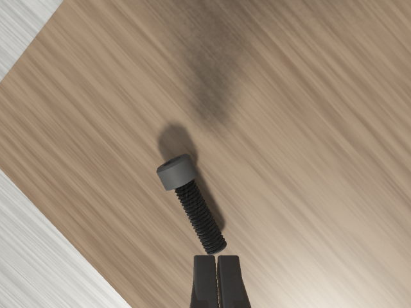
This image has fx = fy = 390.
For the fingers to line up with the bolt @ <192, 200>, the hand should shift 0.7 cm left.
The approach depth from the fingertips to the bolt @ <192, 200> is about 3.5 cm.
